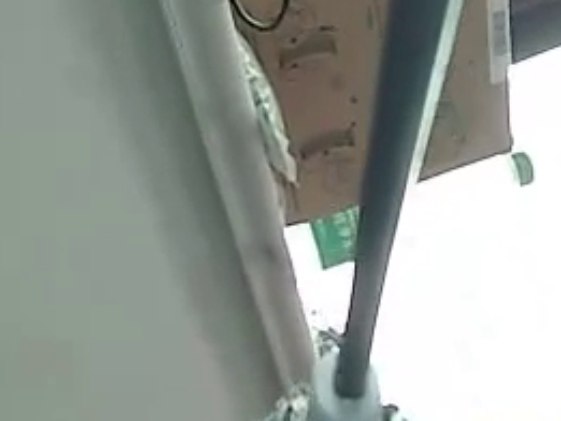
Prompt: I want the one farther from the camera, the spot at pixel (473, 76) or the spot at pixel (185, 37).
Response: The spot at pixel (473, 76)

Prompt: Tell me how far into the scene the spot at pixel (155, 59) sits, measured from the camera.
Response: 20.4 inches

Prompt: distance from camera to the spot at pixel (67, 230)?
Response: 22.2 inches

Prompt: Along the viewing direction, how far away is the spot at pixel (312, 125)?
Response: 25.1 inches

